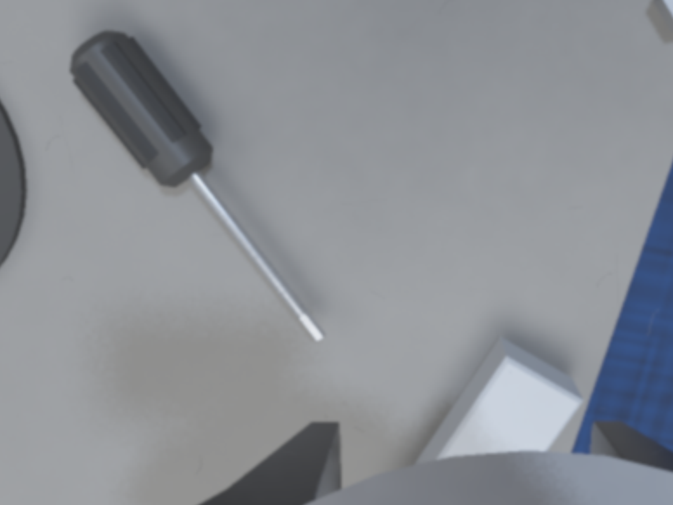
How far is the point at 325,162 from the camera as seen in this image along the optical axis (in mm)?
254

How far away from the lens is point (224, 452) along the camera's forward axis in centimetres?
28.2

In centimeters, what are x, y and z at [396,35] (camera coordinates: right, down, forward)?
(1.9, -6.7, 24.2)

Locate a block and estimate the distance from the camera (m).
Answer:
[507,406], 0.244 m

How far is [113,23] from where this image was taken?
0.250m

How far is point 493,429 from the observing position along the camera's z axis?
0.808 ft

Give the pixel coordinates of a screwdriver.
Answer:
[162,134]

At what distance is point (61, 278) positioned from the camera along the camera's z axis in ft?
0.892

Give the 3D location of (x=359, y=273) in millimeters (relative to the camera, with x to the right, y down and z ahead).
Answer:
(8, 7, 261)

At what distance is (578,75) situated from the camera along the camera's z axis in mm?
239

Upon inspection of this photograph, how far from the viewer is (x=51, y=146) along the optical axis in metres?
0.262

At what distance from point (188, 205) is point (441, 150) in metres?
0.086

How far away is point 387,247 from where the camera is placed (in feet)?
0.846
